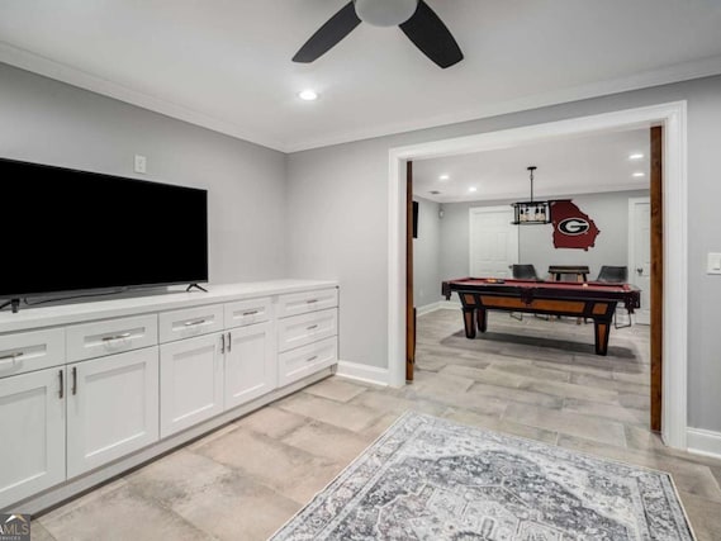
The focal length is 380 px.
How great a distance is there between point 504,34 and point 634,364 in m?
3.89

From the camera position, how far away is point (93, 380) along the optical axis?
188 centimetres

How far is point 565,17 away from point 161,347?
9.04ft

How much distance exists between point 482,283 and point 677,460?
340 centimetres

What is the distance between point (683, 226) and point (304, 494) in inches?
106

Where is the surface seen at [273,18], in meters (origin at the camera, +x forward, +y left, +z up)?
(1.83, 0.43, 1.23)

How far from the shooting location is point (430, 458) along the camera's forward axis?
2.25 metres

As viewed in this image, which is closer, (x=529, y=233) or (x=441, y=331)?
(x=441, y=331)

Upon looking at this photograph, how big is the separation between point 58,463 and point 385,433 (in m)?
1.78

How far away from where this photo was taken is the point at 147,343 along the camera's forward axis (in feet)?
6.94

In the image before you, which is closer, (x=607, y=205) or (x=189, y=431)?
(x=189, y=431)

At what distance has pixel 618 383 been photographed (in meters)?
3.60

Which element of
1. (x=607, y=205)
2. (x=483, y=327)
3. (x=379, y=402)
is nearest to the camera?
(x=379, y=402)

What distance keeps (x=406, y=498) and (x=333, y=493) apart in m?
0.36

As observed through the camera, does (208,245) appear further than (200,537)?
Yes

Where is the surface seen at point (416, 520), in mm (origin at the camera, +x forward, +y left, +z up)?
(1714, -253, -1135)

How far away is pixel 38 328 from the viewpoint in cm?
170

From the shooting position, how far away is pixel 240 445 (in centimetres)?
238

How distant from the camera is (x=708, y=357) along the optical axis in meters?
2.32

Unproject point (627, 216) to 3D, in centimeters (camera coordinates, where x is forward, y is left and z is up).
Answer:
(685, -481, 98)

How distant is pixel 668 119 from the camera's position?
237 cm

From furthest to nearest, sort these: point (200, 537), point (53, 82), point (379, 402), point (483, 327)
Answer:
1. point (483, 327)
2. point (379, 402)
3. point (53, 82)
4. point (200, 537)

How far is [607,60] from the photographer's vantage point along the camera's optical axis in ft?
7.41
